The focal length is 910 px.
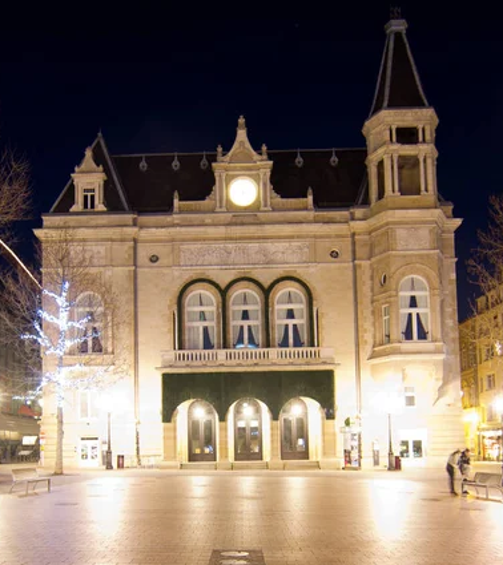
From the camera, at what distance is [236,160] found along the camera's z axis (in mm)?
57632

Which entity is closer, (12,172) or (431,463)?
(12,172)

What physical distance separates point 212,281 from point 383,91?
15956 millimetres

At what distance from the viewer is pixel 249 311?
56843 millimetres

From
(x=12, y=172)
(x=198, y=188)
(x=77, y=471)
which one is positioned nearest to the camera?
(x=12, y=172)

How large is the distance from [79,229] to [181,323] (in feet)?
28.3

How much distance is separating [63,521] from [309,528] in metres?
5.37

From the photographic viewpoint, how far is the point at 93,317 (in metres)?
54.5

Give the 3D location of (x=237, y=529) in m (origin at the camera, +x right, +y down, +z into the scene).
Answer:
(-0.28, 5.02, 18.45)

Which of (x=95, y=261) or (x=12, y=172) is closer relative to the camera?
(x=12, y=172)

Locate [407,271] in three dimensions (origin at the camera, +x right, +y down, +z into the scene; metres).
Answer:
(9.23, -0.63, 54.10)

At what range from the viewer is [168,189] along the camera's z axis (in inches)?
2396

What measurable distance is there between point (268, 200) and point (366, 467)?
17418 mm

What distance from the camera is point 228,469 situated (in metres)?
51.1

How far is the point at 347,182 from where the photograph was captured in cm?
6084

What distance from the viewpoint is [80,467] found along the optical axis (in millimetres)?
54502

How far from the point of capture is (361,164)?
61844mm

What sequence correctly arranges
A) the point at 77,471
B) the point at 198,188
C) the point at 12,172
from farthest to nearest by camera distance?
the point at 198,188
the point at 77,471
the point at 12,172

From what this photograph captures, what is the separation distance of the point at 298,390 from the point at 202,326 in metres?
7.32

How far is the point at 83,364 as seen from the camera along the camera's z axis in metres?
52.5

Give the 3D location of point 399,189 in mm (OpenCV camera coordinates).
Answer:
(8962, -5628, 55421)

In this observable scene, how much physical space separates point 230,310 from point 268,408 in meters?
6.64

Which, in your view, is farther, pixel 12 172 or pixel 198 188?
pixel 198 188
